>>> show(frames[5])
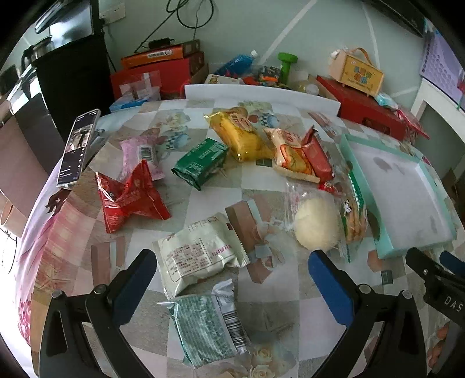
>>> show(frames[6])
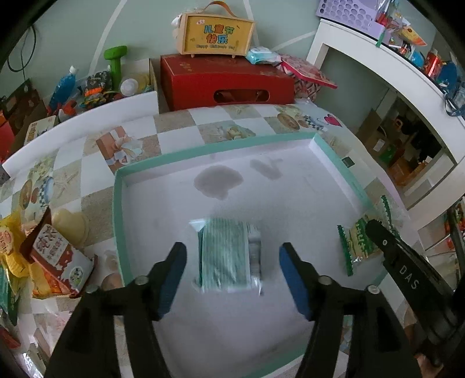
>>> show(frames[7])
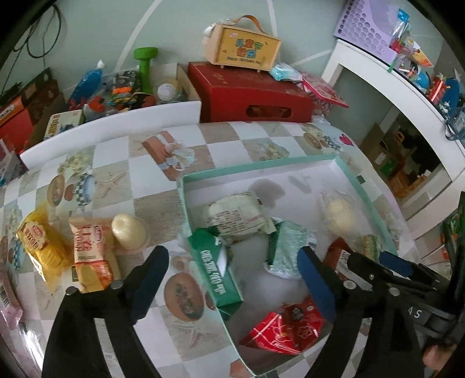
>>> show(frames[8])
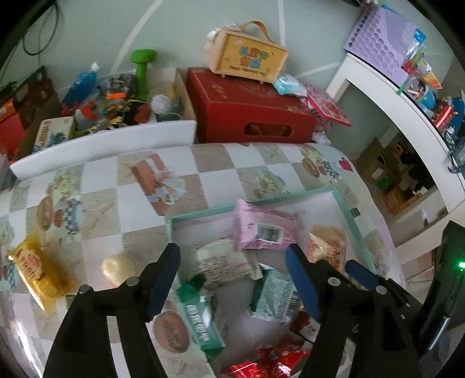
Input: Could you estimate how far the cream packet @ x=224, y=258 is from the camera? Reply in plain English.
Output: The camera is 0.189 m from the cream packet @ x=224, y=258.
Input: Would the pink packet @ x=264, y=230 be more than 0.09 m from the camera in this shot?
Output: Yes
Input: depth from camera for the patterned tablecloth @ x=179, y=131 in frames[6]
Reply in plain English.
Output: About 0.240 m.
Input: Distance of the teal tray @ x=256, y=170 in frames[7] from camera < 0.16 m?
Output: No
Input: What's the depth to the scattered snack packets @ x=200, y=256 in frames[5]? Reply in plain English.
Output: About 0.154 m.
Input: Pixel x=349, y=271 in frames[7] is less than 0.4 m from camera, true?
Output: Yes
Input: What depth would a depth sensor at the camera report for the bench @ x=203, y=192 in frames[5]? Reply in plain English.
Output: 0.217 m, roughly.
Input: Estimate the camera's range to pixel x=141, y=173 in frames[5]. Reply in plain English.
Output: It's about 0.169 m away.
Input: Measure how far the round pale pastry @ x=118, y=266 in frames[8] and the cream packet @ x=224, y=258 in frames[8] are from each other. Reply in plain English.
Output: The distance is about 0.114 m.
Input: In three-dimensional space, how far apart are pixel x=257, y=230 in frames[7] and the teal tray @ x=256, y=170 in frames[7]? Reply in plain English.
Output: Close to 0.092 m.
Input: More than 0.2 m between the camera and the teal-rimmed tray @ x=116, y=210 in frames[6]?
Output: No
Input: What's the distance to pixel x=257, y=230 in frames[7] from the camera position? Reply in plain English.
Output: I'd say 0.190 m.
